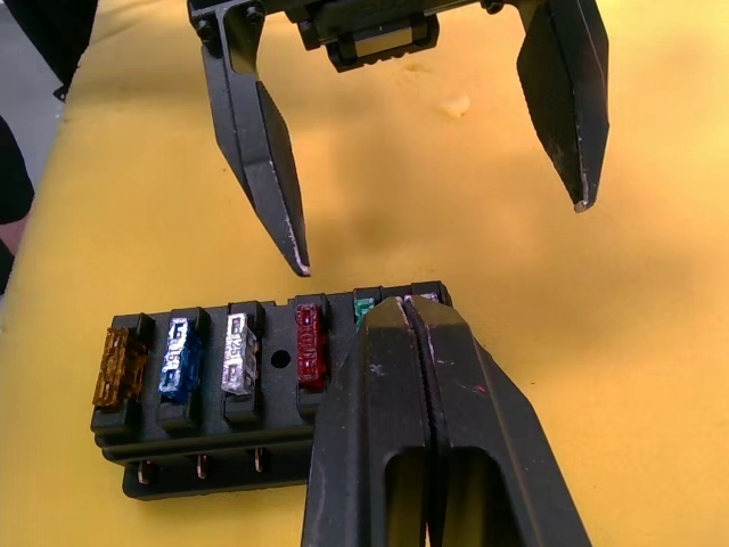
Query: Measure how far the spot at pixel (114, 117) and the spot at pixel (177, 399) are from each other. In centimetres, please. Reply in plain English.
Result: 15.8 cm or so.
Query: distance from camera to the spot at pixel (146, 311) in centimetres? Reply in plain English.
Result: Maybe 14.8 cm.
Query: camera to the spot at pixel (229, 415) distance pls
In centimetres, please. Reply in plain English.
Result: Estimated at 10.9 cm.
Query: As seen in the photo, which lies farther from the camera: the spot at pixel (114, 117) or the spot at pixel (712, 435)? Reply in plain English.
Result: The spot at pixel (114, 117) is the more distant one.
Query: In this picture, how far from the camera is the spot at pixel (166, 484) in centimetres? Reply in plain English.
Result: Looks like 11.8 cm.
